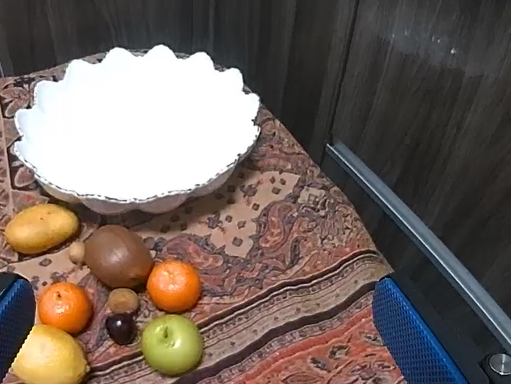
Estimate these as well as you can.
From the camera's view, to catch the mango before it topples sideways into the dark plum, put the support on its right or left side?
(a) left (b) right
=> (b)
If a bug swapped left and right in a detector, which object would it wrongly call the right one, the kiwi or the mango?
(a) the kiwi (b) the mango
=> (b)
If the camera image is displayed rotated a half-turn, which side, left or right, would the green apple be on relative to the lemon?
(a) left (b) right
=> (a)
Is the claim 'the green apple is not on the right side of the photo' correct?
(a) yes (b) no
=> (a)
